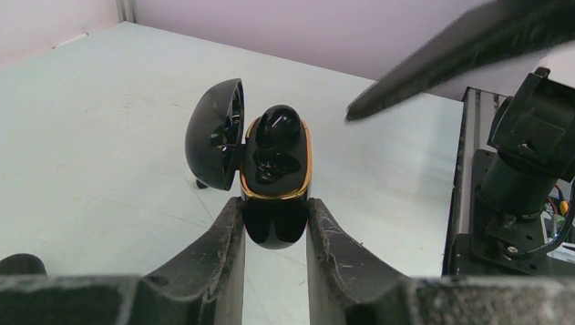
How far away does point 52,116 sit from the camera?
20.78 inches

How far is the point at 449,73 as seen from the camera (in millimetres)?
125

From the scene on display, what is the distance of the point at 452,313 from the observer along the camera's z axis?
0.107ft

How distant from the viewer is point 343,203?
0.43 metres

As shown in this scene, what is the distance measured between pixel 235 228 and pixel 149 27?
0.82 metres

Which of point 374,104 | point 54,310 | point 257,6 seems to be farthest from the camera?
point 257,6

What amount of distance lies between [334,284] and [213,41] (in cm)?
82.8

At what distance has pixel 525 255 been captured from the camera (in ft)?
1.21

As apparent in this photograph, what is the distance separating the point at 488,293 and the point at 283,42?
30.63 inches

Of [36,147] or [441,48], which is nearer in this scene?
[441,48]

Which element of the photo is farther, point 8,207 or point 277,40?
point 277,40

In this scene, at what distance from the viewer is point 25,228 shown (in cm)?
37.0

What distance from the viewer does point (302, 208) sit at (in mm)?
124

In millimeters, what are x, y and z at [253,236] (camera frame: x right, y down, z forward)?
(-11, 24, 127)

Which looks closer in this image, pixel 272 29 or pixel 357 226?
pixel 357 226

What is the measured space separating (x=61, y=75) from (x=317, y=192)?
1.538 ft

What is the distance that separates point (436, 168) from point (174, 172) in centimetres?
32.2

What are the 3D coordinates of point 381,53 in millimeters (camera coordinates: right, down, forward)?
(171, -200, 712)

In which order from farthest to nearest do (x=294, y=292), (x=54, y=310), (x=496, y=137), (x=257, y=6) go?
(x=257, y=6)
(x=496, y=137)
(x=294, y=292)
(x=54, y=310)

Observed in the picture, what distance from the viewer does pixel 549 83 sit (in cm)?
34.3

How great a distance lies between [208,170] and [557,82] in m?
0.35

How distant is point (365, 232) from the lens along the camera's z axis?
0.40m

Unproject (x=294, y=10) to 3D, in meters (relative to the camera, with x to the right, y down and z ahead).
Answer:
(0.014, -0.284, 0.728)
